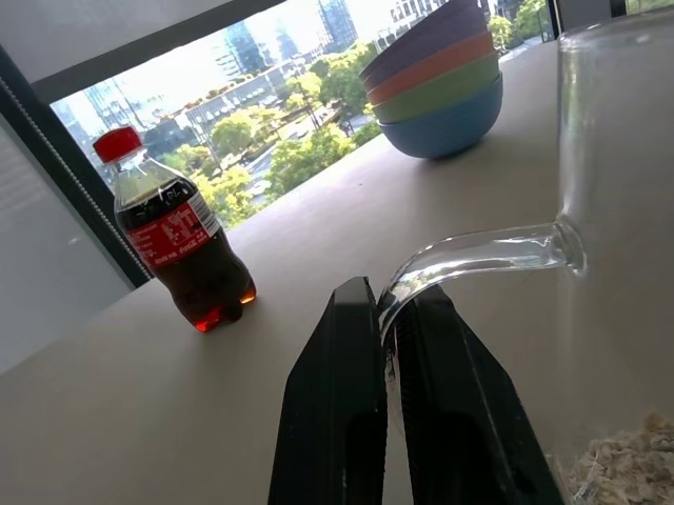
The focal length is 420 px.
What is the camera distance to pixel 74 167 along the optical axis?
2.708 feet

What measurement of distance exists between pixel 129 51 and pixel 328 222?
0.654 meters

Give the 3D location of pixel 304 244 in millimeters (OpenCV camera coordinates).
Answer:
(-32, -9, 391)

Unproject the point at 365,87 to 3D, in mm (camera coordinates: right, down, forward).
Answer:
(25, -155, 385)

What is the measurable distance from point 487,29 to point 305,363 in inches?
15.23

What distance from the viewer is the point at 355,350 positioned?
6.8cm

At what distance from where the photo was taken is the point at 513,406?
0.062m

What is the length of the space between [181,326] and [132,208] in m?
0.116

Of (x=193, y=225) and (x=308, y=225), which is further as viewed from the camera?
(x=308, y=225)

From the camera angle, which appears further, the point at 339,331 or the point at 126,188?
the point at 126,188

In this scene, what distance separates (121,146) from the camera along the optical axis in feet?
0.935

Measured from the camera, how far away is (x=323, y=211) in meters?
0.444

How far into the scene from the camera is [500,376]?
0.217 feet

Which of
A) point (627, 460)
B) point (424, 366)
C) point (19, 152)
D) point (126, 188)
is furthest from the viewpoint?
point (19, 152)

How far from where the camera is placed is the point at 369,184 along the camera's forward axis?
0.456 meters

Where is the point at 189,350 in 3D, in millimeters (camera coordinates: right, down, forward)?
(-113, 73, 314)

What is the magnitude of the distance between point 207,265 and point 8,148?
26.24 inches

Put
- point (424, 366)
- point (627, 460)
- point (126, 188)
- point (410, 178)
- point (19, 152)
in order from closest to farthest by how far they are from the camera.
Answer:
point (424, 366) < point (627, 460) < point (126, 188) < point (410, 178) < point (19, 152)

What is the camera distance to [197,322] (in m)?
0.321

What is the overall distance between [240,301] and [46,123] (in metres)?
0.728

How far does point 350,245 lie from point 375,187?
0.115 meters

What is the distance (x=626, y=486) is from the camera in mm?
112

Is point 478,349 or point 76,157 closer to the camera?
point 478,349
